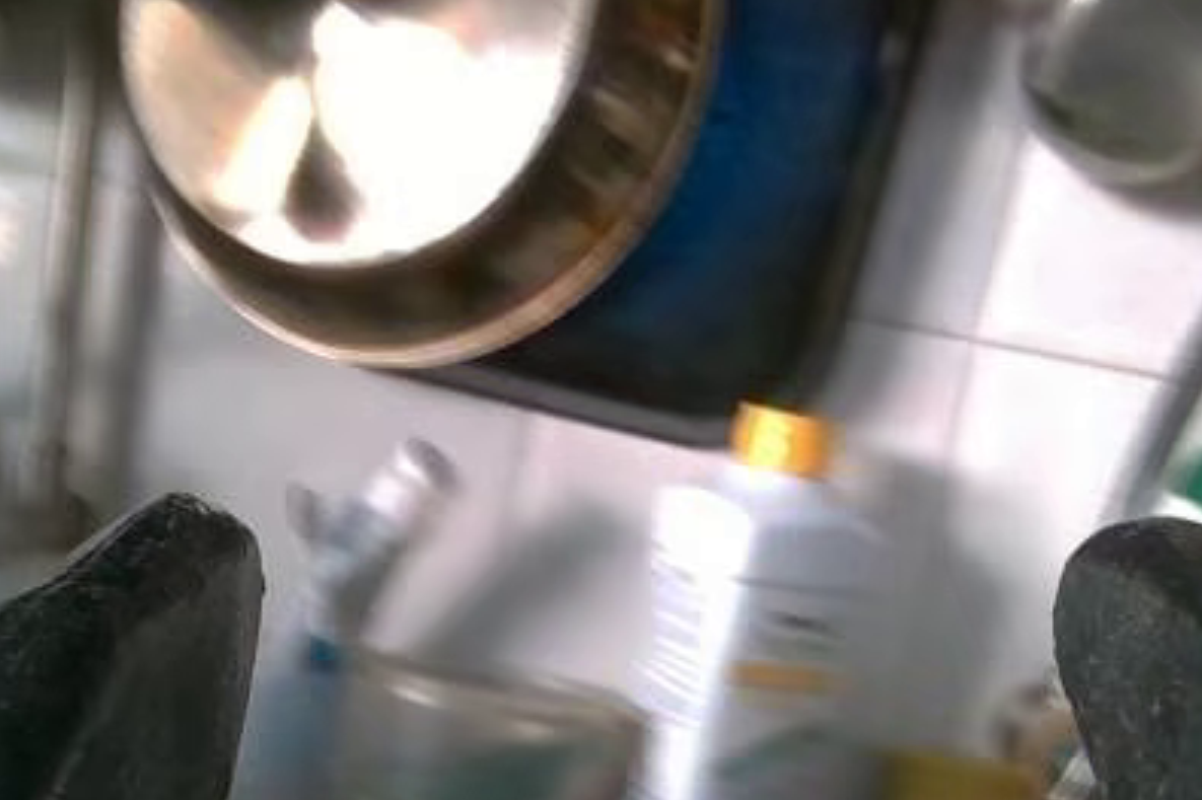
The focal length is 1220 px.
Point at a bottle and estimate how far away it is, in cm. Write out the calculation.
Location: (768, 567)
Edges: (642, 679), (842, 706)
Span in pixels = sqrt((842 - 642)**2 + (706 - 679)**2) = 202 px
True span ~ 8.2 cm
Distance from the camera = focal length * true span / span in pixels = 1220 * 8.2 / 202 = 49.5 cm
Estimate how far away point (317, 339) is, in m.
0.549
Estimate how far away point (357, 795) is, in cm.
48.5
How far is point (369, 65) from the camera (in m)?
0.489
